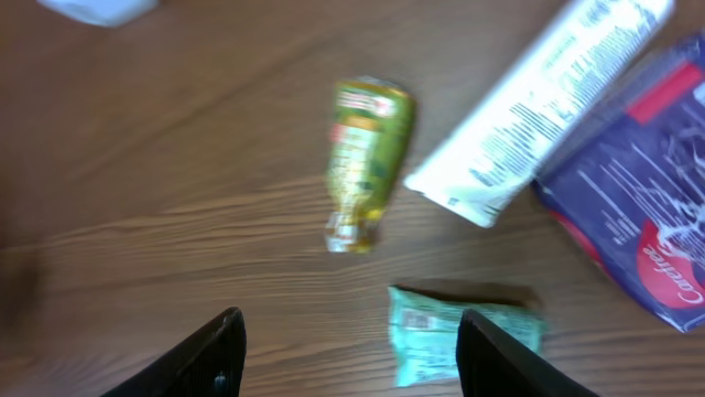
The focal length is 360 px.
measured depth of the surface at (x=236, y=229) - 37.0 centimeters
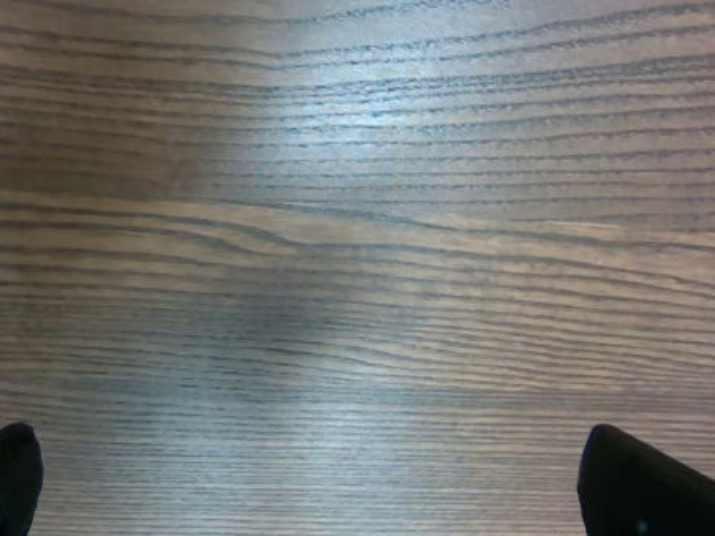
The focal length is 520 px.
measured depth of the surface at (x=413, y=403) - 22.2 centimeters
